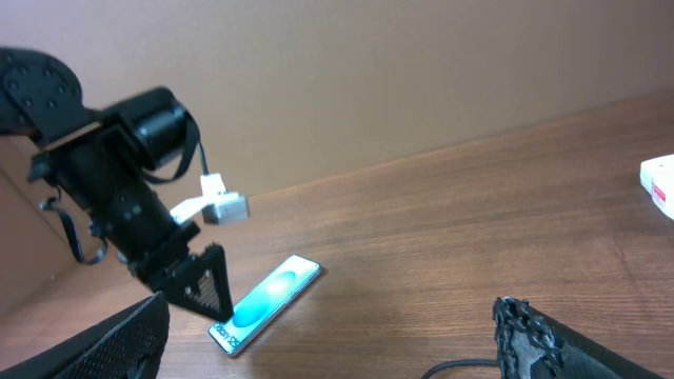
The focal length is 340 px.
How far left/right must the TCP travel to sit in line with the phone at (293, 275)? A rough figure will do. -> Taken left-right from the claw, the phone at (293, 275) is located 5 cm to the left.
gripper pushed 60 cm where it points... still short of the phone at (293, 275)? Write 1 for yes and 0 for no. -> 0
